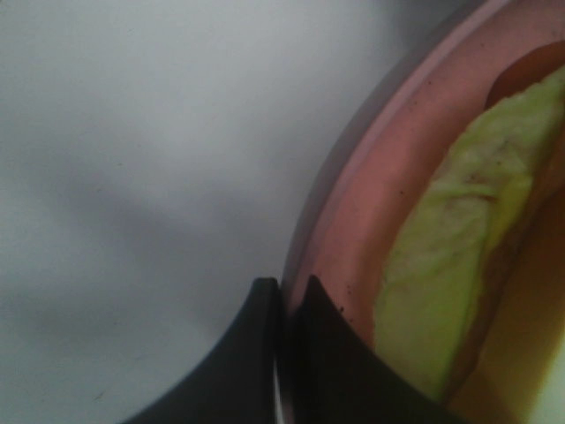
Estimate depth: the spot at pixel (386, 16). Use cm. -> 21.5
Which one is more distant from the lens: the spot at pixel (349, 396) or the spot at pixel (210, 26)? -> spot at pixel (210, 26)
Is the spot at pixel (228, 178) more than 45 cm from where the picture was taken? Yes or no? -> No.
Estimate depth: the spot at pixel (425, 408). Use cm. -> 6.3
How far is it from the spot at pixel (386, 16) over to the spot at pixel (210, 26) in cm? -> 8.6
So how far is the spot at pixel (317, 37) from the spot at pixel (228, 178) in cm? -> 8.0
Estimate the distance that separates the spot at pixel (73, 102) and the spot at pixel (349, 396). Use cm. -> 16.9
Can you tell how far the spot at pixel (73, 102) is from the camera in cm? -> 18.6
